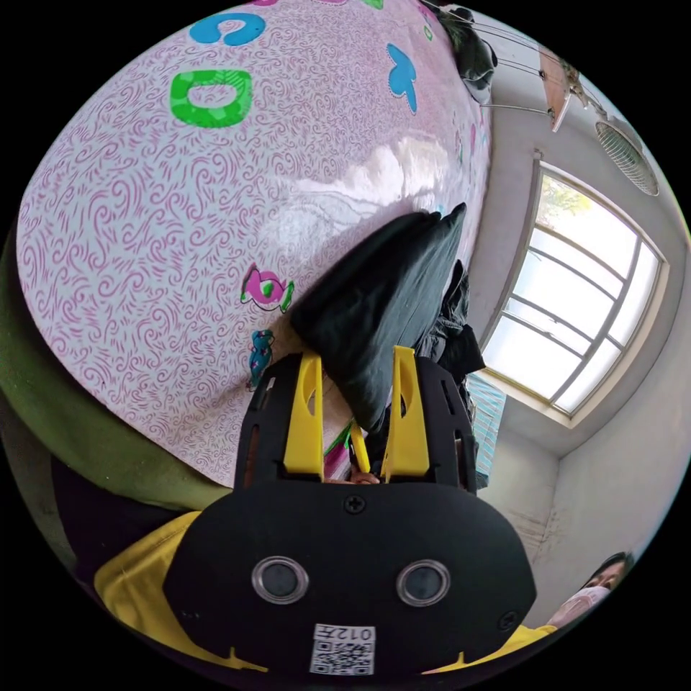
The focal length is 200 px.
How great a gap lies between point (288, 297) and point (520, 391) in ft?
9.58

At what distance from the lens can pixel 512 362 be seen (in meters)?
1.96

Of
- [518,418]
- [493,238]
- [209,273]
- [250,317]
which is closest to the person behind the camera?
[209,273]

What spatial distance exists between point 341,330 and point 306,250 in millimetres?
56

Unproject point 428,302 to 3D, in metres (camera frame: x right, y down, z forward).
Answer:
(0.119, -0.073, 0.289)

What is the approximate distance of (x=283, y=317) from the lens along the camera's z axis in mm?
123

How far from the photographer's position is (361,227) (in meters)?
0.14

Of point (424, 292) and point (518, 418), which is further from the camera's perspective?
point (518, 418)

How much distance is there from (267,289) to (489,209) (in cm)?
202.0

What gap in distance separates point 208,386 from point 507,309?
7.828 feet

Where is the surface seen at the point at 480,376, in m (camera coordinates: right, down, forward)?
(1.593, 0.307, 2.154)

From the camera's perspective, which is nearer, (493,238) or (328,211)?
(328,211)

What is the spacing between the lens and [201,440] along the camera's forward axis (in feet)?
0.32

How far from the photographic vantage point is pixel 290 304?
12.3cm

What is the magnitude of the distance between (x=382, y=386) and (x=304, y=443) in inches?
7.06

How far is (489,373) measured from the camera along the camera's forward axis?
2.18 m

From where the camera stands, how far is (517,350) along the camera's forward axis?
1842 mm

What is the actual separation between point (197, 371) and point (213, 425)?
4.3 cm

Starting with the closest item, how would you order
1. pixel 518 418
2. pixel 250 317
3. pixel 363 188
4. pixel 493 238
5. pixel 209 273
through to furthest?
pixel 209 273 → pixel 250 317 → pixel 363 188 → pixel 493 238 → pixel 518 418

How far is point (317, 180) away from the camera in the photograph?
8.8 cm

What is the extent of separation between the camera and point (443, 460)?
0.06 metres

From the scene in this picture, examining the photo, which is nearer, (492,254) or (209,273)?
(209,273)

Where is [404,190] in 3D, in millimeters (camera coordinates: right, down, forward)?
(59, -172, 173)
